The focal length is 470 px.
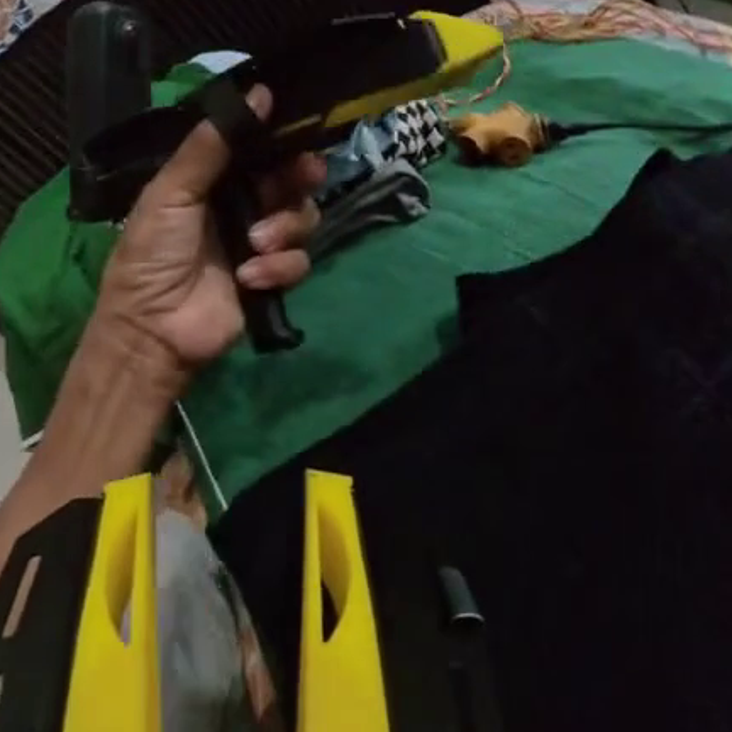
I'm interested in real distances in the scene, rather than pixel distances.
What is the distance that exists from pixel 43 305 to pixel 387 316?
32.3 cm

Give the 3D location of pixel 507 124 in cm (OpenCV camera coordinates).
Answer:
(17.2, -28.1, 53.2)

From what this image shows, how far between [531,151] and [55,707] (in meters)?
0.61

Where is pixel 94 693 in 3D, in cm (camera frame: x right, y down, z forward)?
(-3.8, 4.7, 5.0)

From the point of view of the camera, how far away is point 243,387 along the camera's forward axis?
46.1 centimetres

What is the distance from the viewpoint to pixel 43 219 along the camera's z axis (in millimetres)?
440

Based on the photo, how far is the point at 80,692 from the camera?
0.05 meters

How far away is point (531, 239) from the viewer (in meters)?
0.46

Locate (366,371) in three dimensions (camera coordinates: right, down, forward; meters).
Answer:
(0.001, 0.005, 0.423)

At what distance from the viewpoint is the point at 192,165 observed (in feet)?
0.60

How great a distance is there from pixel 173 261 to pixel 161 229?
0.050 ft

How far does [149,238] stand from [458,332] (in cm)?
27.7

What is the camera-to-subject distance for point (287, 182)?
21.3 centimetres

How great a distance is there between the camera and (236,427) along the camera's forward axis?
43.3cm

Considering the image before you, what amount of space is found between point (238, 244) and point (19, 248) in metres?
0.37

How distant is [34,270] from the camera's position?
39.2cm

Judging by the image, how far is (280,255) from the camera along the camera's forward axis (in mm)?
223
